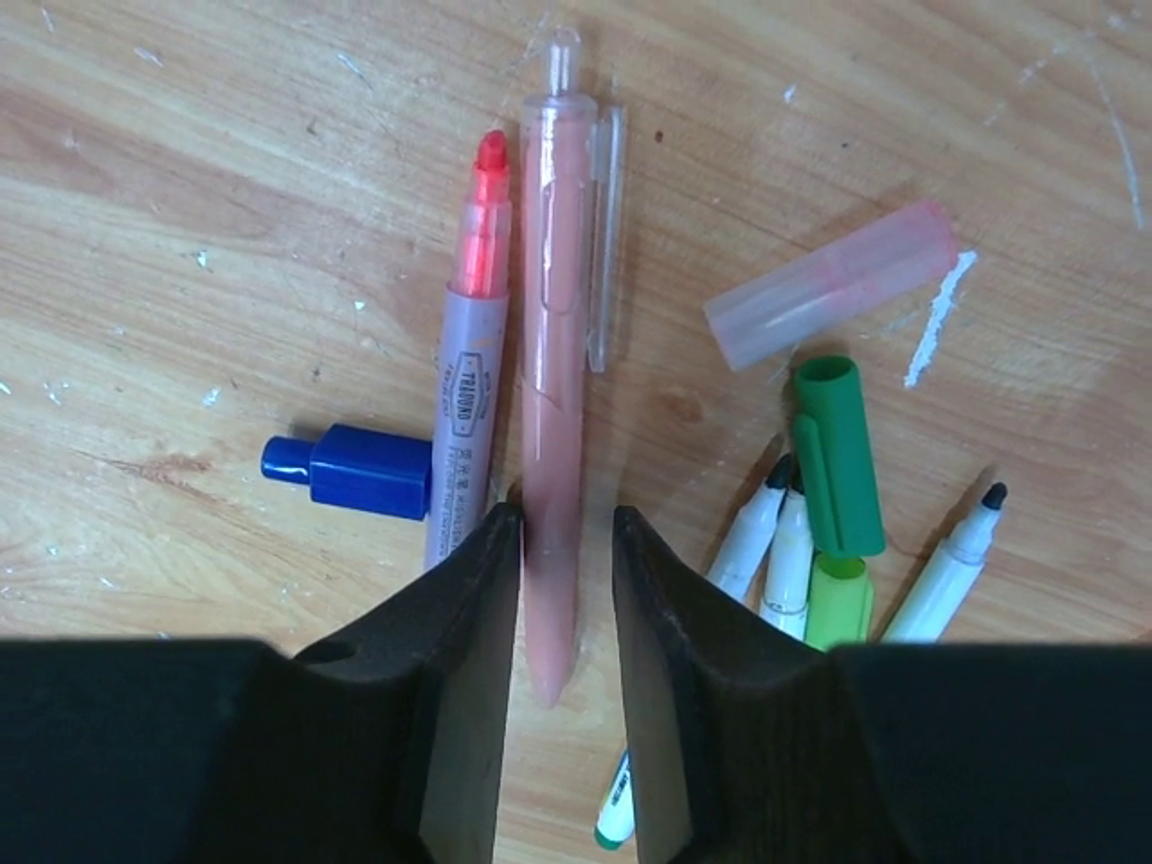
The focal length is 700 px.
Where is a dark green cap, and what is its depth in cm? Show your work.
Position in the image: (830, 427)
Endpoints: (800, 463), (869, 452)
Apparent size = √((869 − 800)² + (463 − 452)²) = 70 px
Physical size ≈ 1.2 cm
Distance = focal length × physical size / apparent size = 700 × 1.2 / 70 = 12.0 cm
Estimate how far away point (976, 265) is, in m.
0.117
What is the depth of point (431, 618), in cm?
8.6
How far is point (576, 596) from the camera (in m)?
0.157
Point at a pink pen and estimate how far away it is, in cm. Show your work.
Position in the image: (470, 341)
Endpoints: (439, 346), (501, 353)
Apparent size = √((501 − 439)² + (353 − 346)²) = 62 px
Physical size ≈ 1.1 cm
Distance = focal length × physical size / apparent size = 700 × 1.1 / 62 = 12.4 cm
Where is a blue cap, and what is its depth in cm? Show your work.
Position in the image: (357, 468)
Endpoints: (264, 451), (429, 481)
Apparent size = √((429 − 264)² + (481 − 451)²) = 168 px
Physical size ≈ 3.4 cm
Distance = focal length × physical size / apparent size = 700 × 3.4 / 168 = 14.2 cm
